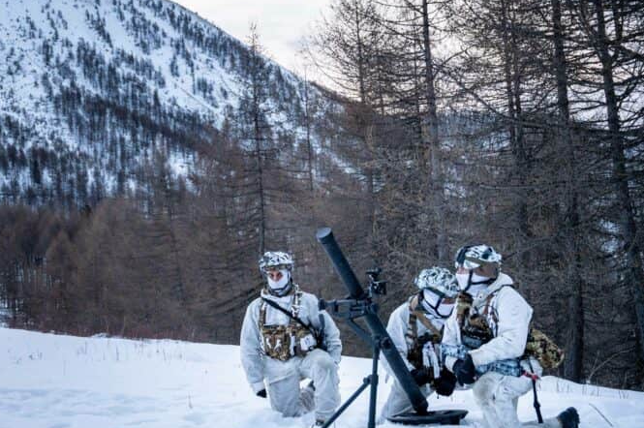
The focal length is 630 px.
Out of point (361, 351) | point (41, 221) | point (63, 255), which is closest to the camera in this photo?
point (361, 351)

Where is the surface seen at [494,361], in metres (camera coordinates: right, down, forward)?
(1.43, 1.23, 5.37)

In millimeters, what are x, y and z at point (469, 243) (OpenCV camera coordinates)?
(3174, 639, 13929)

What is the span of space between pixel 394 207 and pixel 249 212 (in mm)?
11539

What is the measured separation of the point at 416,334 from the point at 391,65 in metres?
9.40

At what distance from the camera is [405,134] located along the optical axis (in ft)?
52.7

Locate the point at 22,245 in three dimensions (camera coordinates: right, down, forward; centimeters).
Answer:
(-3476, 366, 7105)

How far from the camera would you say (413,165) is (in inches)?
593

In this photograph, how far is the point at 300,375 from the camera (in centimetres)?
710

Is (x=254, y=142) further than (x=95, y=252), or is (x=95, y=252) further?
(x=95, y=252)

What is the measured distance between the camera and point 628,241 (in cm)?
1176

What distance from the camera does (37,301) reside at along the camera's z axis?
176ft

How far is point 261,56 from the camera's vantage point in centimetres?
2370

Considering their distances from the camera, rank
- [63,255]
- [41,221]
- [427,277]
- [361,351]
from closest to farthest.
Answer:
1. [427,277]
2. [361,351]
3. [63,255]
4. [41,221]

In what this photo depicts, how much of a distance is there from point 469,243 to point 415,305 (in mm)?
7594

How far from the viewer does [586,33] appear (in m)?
9.98

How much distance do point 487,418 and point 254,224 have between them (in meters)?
20.0

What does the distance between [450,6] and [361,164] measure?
4468mm

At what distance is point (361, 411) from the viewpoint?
7.06m

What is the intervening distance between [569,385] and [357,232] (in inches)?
382

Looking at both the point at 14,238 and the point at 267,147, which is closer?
the point at 267,147

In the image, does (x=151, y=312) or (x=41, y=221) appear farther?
(x=41, y=221)

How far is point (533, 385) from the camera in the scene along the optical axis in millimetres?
5410
